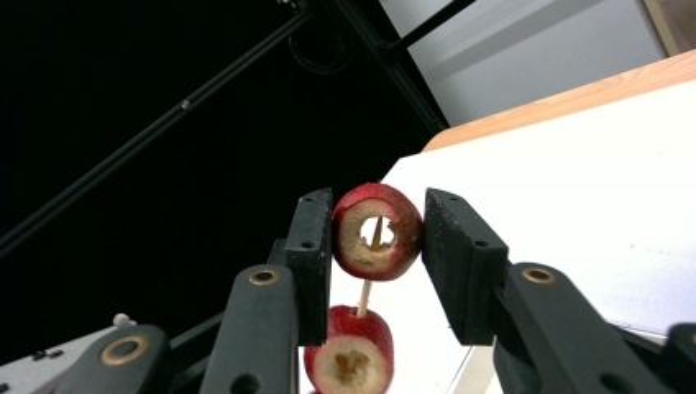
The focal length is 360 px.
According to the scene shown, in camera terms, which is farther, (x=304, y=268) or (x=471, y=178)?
(x=471, y=178)

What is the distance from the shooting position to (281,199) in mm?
1342

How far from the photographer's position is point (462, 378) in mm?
200

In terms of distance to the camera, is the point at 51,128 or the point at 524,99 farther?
the point at 524,99

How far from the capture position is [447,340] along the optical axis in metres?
0.250

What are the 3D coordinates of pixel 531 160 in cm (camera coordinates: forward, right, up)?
(34.9, 18.1, 3.7)

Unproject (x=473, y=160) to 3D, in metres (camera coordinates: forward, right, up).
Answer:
(0.432, 0.154, 0.046)

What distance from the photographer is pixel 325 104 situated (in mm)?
1441

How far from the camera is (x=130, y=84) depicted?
1.104 m

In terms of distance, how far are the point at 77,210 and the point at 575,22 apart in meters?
1.734

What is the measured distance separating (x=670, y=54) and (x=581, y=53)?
0.247 m

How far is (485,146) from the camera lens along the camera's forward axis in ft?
1.436

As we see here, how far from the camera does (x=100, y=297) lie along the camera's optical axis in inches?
41.92

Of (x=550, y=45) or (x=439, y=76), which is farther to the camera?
(x=439, y=76)

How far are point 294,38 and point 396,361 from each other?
1370mm

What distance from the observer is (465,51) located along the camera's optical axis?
1.504 meters

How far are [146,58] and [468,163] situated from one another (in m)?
1.122

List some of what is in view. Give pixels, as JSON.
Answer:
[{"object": "top hollowed fruit", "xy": [378, 230]}]
